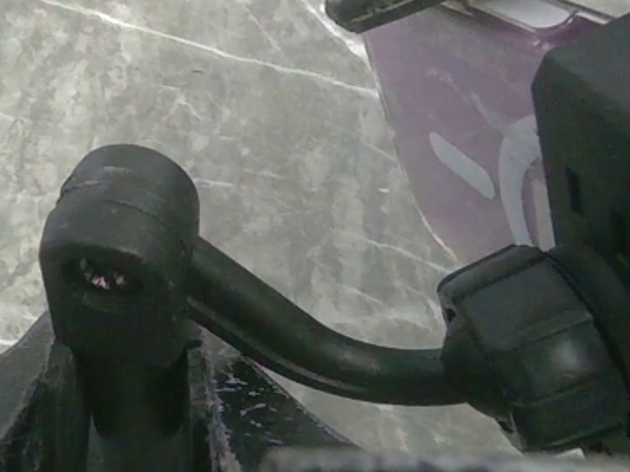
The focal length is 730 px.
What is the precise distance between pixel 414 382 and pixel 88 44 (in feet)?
0.890

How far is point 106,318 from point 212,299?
0.050 ft

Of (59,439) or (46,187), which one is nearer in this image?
(59,439)

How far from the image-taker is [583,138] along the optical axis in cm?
8.8

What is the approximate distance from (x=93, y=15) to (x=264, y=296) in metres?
0.279

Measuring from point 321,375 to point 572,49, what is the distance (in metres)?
0.053

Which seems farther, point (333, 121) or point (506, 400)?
point (333, 121)

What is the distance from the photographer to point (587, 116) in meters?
0.085

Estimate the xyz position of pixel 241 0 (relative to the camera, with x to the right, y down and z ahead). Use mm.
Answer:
(-37, -116, 357)

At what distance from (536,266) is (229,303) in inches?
1.58

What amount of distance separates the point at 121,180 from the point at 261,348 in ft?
0.104

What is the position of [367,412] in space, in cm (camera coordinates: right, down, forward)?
(1.5, 5.6, 23.9)

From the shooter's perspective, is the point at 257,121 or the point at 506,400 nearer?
the point at 506,400

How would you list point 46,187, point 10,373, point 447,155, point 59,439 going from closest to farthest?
point 59,439
point 10,373
point 447,155
point 46,187

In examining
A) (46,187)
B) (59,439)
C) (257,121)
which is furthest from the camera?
(257,121)

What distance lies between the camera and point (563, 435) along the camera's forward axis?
0.096 m

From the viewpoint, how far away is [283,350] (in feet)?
0.343

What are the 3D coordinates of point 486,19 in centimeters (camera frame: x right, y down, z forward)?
(2.7, -3.5, 12.4)

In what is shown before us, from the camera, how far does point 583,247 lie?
99 mm

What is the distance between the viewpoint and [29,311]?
0.789 ft

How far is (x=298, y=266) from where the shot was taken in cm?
26.8

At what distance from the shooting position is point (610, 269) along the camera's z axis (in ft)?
0.311

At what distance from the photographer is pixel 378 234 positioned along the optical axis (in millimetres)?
283
